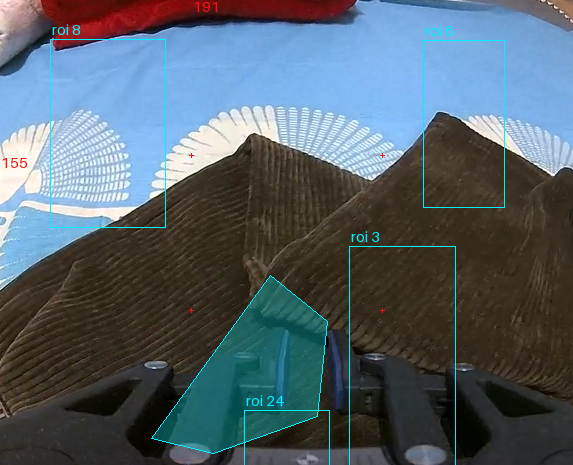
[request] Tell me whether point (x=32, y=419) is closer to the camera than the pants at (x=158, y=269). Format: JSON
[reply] {"estimate": true}
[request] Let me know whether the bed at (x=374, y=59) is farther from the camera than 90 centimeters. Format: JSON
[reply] {"estimate": false}
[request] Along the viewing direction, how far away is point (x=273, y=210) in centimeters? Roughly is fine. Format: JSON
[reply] {"estimate_cm": 35}
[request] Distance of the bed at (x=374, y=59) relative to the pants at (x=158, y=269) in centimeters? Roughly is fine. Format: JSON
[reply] {"estimate_cm": 47}
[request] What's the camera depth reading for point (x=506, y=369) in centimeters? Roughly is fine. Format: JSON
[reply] {"estimate_cm": 25}
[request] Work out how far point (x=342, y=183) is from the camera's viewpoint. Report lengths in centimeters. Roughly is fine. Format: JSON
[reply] {"estimate_cm": 37}
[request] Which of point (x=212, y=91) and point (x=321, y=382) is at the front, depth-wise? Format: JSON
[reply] {"estimate": "point (x=321, y=382)"}
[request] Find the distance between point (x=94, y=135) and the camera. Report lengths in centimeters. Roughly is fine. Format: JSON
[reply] {"estimate_cm": 44}
